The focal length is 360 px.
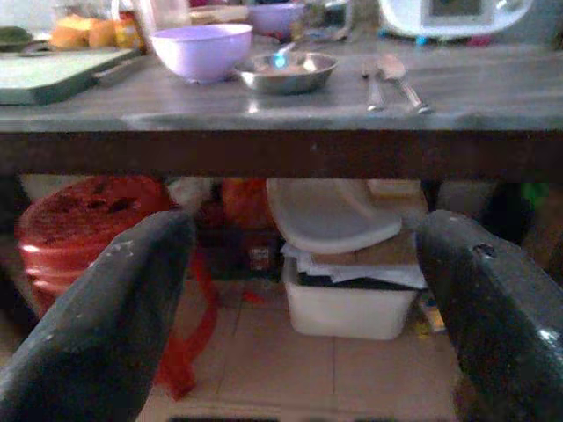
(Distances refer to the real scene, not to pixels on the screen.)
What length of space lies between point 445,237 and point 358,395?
87.9cm

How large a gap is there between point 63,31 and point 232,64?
1.494ft

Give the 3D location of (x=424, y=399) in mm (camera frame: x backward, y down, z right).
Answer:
(-827, 443, 329)

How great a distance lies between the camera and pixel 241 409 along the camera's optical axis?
2.731 feet

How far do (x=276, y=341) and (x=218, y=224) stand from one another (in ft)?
1.19

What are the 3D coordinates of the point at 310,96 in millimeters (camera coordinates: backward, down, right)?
(-443, -141, 33)

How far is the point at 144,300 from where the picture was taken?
0.229 ft

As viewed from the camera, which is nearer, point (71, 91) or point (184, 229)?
point (184, 229)

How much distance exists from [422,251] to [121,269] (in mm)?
77

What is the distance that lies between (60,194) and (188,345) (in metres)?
0.45

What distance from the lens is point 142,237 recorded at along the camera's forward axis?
76 mm

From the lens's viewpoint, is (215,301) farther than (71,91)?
Yes

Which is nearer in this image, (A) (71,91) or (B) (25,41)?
(A) (71,91)

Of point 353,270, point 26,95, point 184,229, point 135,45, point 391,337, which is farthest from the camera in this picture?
point 391,337

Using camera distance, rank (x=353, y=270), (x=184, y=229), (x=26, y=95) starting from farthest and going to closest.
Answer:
(x=353, y=270) > (x=26, y=95) > (x=184, y=229)

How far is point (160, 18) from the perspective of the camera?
0.64 m

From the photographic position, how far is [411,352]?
0.92 meters

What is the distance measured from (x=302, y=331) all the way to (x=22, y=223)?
683mm

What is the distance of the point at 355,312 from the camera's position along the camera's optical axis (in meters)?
0.89

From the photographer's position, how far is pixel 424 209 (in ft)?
3.10

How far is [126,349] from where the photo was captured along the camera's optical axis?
6.4 cm

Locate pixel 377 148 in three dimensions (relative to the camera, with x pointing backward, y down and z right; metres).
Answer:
(-0.404, -0.069, 0.106)

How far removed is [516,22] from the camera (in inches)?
26.01
